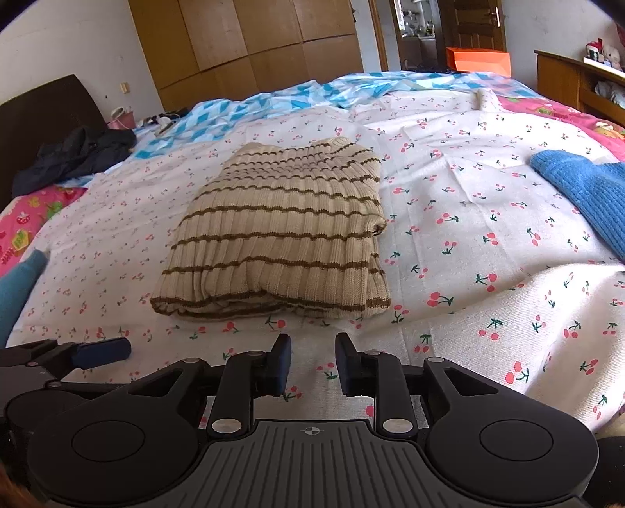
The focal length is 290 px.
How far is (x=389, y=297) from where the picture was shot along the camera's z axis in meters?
0.191

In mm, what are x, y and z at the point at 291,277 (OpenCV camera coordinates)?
(-13, 4, 184)

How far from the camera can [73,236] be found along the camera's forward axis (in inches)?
16.50

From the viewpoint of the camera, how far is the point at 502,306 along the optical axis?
139 millimetres

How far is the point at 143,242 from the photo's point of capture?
13.23 inches

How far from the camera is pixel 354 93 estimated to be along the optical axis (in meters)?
0.694

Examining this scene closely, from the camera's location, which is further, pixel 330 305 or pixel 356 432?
pixel 330 305

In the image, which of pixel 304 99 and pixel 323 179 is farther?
pixel 304 99

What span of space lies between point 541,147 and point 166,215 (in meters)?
0.553

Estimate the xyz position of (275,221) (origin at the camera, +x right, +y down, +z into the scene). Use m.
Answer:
(-0.027, -0.037, 0.215)

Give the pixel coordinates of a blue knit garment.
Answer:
(586,195)

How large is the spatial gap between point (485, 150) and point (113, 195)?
0.728 metres

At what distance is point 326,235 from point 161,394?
6.10 inches

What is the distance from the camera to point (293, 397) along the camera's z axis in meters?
0.157

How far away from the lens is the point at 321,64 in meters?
1.824

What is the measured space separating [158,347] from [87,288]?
18.6 centimetres

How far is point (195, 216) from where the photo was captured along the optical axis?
234 mm

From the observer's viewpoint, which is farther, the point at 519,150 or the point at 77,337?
the point at 519,150
